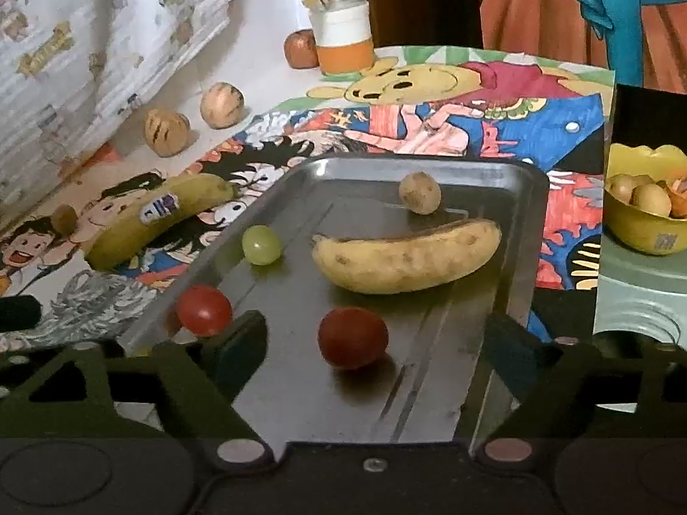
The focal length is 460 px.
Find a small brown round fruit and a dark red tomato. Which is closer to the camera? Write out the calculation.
Small brown round fruit: pixel (420, 191), depth ≈ 29.4 cm
Dark red tomato: pixel (352, 336), depth ≈ 19.7 cm
Comparison: 19.7 < 29.4
Closer: dark red tomato
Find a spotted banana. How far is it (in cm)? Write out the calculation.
Pixel: (406, 257)
Opposite edges: (319, 269), (497, 249)
Apparent size = √((497 - 319)² + (269 - 249)²) = 179 px
Actual size ≈ 9.7 cm
Depth = focal length · actual size / apparent size = 460 · 9.7 / 179 = 24.9 cm
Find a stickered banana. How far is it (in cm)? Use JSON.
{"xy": [156, 216], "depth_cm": 31.9}
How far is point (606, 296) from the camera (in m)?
0.616
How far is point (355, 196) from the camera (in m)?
0.340
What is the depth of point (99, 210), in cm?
38.6
